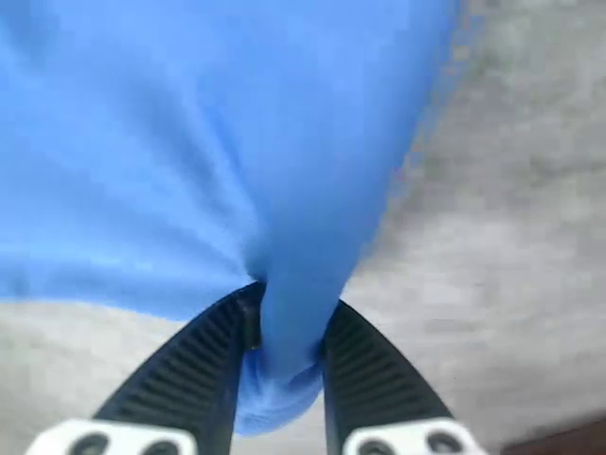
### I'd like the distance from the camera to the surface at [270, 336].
4.6 inches.

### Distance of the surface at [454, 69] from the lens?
4.6 inches.

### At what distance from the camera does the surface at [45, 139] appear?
5.1 inches.

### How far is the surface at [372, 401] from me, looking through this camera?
3.4 inches.

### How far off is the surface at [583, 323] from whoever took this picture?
6.5 inches.

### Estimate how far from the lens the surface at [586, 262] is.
5.8 inches.

